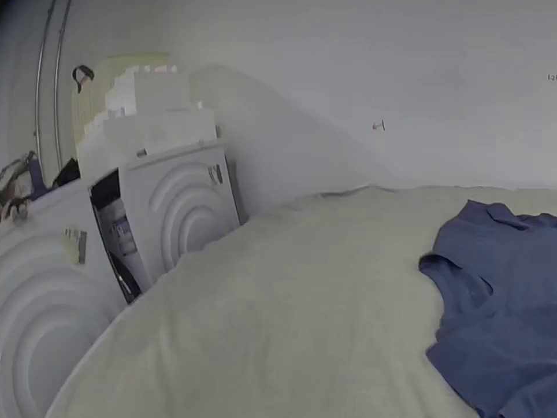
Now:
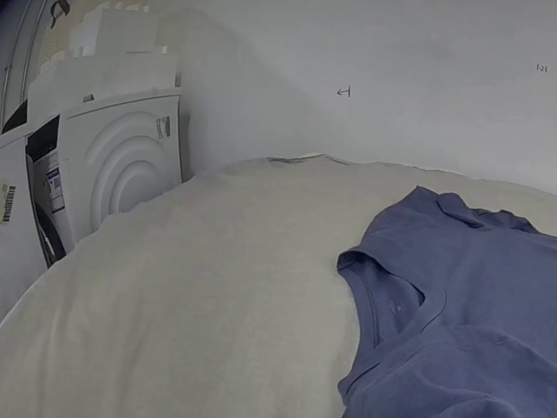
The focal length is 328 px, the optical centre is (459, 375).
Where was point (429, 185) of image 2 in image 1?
[478, 199]
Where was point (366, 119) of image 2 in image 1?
[403, 147]
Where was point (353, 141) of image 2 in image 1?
[395, 169]
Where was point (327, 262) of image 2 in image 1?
[410, 265]
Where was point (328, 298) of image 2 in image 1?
[419, 291]
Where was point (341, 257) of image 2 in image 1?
[421, 260]
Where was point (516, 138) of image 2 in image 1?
[543, 146]
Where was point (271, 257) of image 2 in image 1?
[361, 270]
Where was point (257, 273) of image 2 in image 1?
[354, 283]
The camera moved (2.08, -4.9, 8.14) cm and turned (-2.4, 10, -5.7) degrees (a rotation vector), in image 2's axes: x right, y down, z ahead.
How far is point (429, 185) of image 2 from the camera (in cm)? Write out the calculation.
In image 1: (478, 199)
Lens distortion: too large to triangulate
Depth ≈ 70.0 cm
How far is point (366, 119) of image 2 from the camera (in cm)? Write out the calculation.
In image 1: (403, 147)
Lens distortion: too large to triangulate
Depth ≈ 86.2 cm
